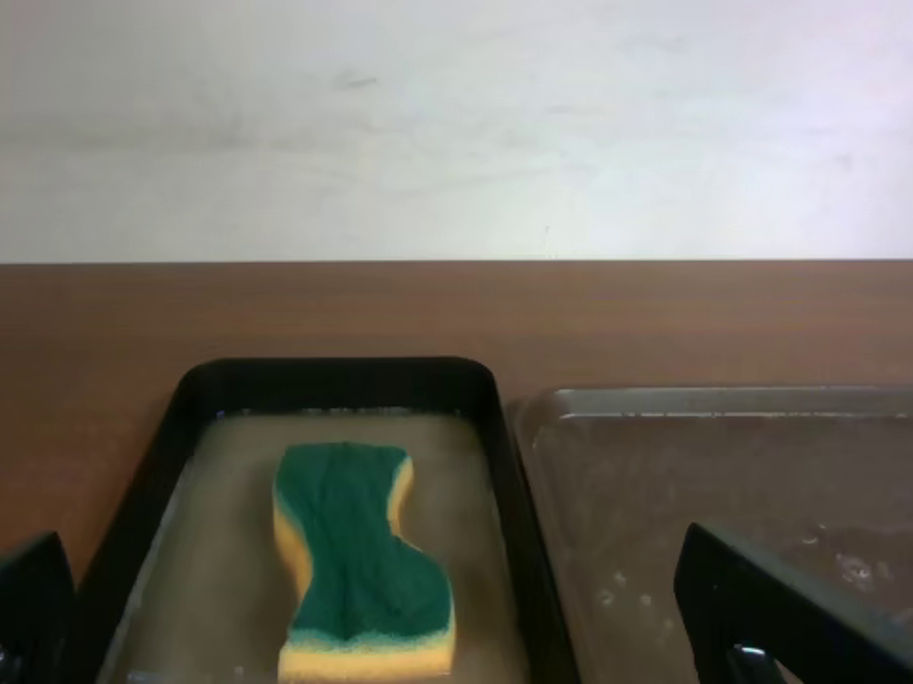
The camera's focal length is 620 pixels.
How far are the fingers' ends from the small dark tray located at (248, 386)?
0.311 meters.
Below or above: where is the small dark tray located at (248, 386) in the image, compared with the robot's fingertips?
Above.
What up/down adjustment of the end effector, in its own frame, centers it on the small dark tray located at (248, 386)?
Down 0.127 meters.
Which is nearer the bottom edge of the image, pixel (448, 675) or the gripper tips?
Pixel (448, 675).
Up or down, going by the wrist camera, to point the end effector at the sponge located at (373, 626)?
Down.
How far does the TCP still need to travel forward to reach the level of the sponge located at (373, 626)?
0.093 meters.
